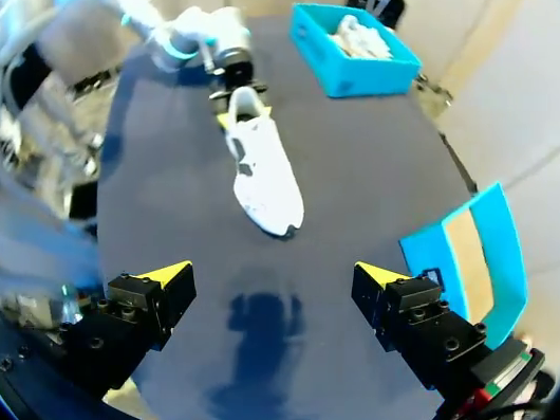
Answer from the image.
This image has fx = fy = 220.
Find the true width of the shoe at x=267, y=194.
3.8 in
How far is the shoe at x=267, y=194 from me, looking through this camera?
14.8 in
